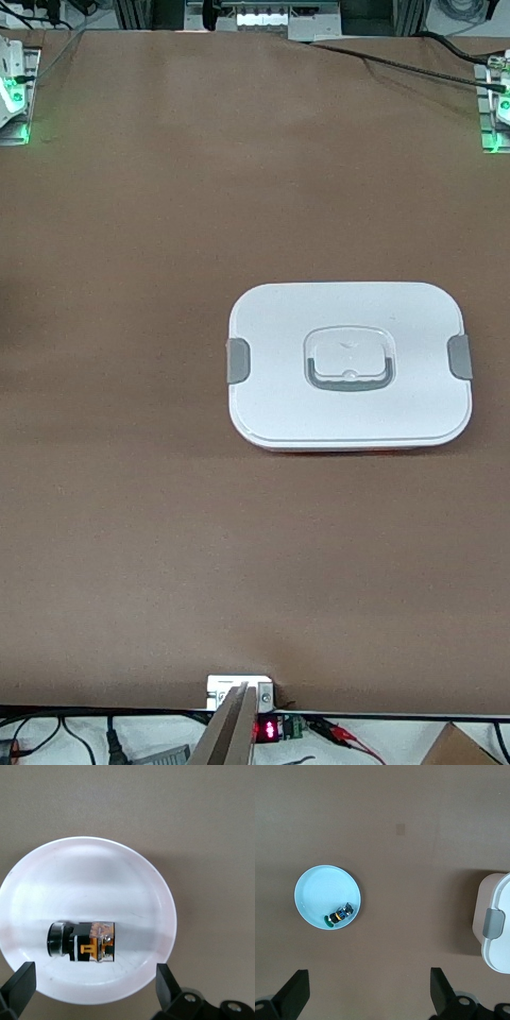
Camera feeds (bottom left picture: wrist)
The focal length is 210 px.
how far should the hand go to the side and up or down to be in front of the plate at [115, 876]
[A] right by 0.6 inches; up by 2.8 inches [B] right by 0.6 inches; down by 2.8 inches
-> A
How far ahead of the fingertips is the plate at [115, 876], measured along the gripper's pointing direction?
[A] 2.2 inches [B] 4.6 inches
-> A
